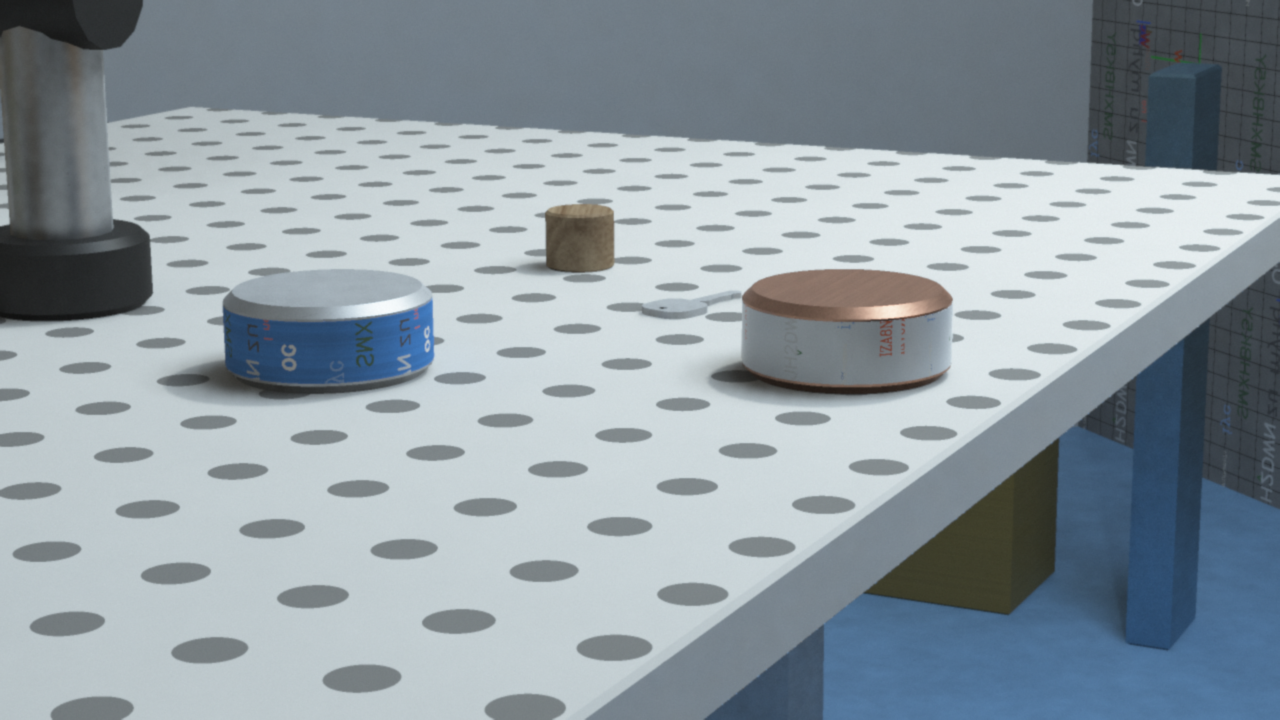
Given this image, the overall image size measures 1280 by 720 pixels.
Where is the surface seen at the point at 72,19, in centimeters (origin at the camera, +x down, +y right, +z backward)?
(-14.9, -24.9, -104.9)

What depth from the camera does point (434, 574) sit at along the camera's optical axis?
72.7 centimetres

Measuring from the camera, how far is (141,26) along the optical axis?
346.2cm

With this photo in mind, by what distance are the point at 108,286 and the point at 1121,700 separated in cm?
214.3

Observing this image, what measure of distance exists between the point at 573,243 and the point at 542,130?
20.19 inches

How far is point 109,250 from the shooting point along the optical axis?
1080mm

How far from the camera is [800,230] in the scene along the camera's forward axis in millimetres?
1288

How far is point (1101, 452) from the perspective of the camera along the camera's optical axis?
13.500 ft

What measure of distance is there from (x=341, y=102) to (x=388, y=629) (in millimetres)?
2988

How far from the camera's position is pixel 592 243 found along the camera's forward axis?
117.6 cm

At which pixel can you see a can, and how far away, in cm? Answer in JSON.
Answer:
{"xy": [328, 331], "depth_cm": 93.7}

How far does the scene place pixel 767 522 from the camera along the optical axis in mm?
775

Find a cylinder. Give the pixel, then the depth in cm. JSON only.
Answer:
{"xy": [579, 238], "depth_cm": 117.4}

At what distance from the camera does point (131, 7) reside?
1.088 m

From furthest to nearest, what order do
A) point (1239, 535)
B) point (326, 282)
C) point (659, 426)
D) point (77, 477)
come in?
point (1239, 535)
point (326, 282)
point (659, 426)
point (77, 477)

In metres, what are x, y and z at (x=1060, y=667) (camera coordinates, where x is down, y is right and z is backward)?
(0.400, 0.547, -3.112)

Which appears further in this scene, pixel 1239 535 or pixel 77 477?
pixel 1239 535

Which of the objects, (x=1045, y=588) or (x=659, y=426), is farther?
(x=1045, y=588)

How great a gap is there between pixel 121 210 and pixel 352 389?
46.9cm
